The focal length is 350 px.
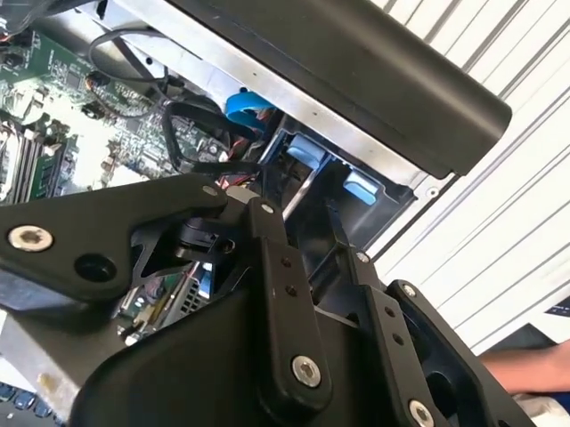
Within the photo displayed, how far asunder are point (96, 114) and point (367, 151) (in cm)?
27.1

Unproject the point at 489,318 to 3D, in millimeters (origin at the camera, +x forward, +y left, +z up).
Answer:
(400, -235, -122)

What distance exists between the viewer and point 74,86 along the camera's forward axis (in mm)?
306

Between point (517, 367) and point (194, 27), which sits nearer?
point (194, 27)

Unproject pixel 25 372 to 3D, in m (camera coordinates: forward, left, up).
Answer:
(0.065, 0.048, -0.030)

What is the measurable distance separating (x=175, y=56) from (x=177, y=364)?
0.624 feet

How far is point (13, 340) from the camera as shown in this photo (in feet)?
0.21

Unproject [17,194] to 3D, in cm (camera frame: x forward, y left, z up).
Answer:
(36.4, 27.8, 1.8)

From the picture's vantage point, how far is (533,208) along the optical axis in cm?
32.3

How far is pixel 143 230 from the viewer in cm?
8.5

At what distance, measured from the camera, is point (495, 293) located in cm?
38.0

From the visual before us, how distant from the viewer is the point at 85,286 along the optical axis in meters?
0.06

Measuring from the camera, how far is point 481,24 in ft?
0.84

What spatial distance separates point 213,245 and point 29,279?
0.172 ft

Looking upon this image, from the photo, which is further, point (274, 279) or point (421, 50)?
point (421, 50)

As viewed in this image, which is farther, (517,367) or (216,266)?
(517,367)

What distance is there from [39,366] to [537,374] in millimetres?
683

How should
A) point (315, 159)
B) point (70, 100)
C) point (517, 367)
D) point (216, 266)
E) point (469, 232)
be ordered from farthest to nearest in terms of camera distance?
point (517, 367) > point (469, 232) > point (70, 100) > point (315, 159) > point (216, 266)

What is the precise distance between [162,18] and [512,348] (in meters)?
0.67

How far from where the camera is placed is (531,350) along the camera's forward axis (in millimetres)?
556

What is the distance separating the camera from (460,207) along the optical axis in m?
0.33

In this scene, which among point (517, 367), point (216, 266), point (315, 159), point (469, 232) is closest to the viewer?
point (216, 266)

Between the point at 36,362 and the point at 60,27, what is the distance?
326 millimetres
